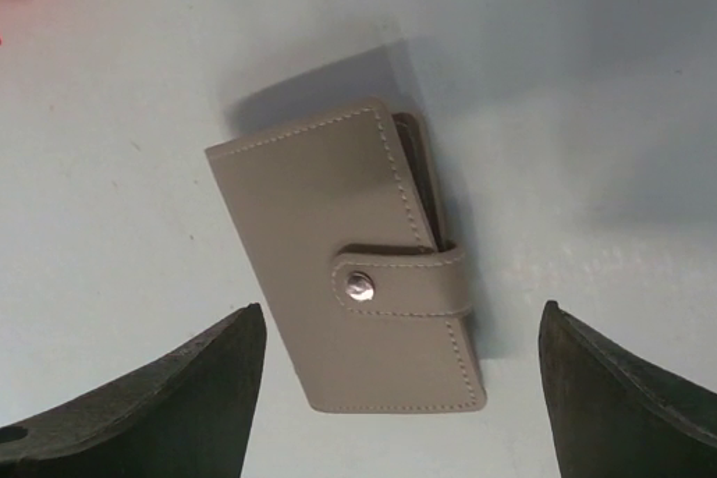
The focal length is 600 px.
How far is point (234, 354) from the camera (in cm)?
12.2
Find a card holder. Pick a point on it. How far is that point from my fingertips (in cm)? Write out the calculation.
Where the fingertips would meet: at (399, 325), depth ≈ 14.9 cm
Card holder: at (325, 180), depth ≈ 18.0 cm
Ahead = object depth - fingertip depth = 18.0 - 14.9 = 3.1 cm
Right of the fingertips ≈ -2.3 cm
Down from the fingertips ≈ -4.0 cm
Straight-line distance = √(ahead² + right² + down²) = √(3.1² + (-2.3)² + (-4.0)²) = 5.6 cm
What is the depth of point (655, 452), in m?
0.081
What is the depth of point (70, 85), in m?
0.240
